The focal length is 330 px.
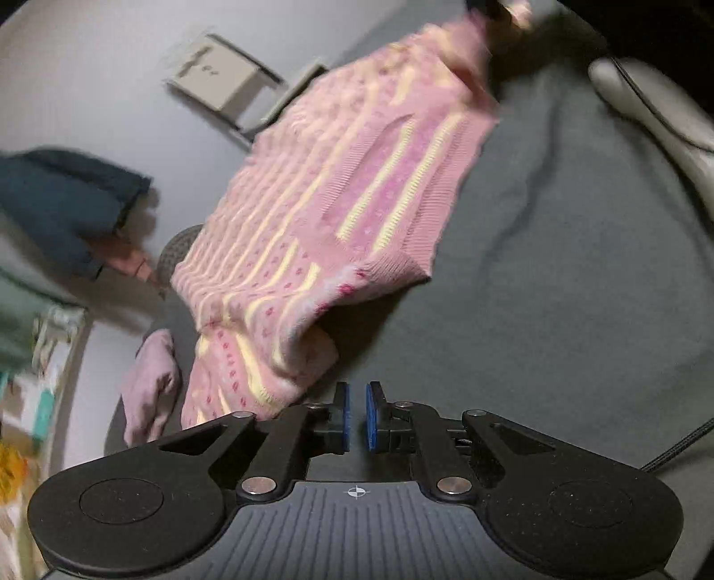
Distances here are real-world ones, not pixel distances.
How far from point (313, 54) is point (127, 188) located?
121.9cm

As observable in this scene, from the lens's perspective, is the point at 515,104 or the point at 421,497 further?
the point at 515,104

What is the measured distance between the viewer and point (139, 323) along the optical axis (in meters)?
1.338

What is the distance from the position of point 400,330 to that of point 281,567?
17.3 centimetres

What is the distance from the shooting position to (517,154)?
7.66 inches

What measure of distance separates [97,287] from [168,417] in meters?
1.374

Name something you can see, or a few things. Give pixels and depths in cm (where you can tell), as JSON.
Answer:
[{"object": "pink knitted sweater", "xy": [339, 188], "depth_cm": 31.9}, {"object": "pale pink garment", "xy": [150, 393], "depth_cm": 34.7}, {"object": "black cable", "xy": [678, 446]}, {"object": "white box", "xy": [214, 76], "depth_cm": 120.1}, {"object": "dark blue garment", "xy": [58, 201]}]

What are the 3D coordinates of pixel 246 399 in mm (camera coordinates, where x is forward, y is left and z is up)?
(229, 82, -66)

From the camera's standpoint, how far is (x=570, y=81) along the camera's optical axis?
18.3 cm

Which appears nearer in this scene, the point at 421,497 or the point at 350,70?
the point at 421,497

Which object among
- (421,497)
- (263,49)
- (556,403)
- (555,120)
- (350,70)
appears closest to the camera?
(421,497)

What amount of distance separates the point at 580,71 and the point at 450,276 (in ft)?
0.747

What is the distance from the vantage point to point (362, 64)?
0.425 m

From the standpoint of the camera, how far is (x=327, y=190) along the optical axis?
1.094 feet

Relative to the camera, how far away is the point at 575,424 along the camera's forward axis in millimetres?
115

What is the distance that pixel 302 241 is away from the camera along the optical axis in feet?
1.026

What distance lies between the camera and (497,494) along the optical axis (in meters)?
0.052

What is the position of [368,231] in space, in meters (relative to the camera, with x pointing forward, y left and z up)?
(0.258, -0.009, 0.062)
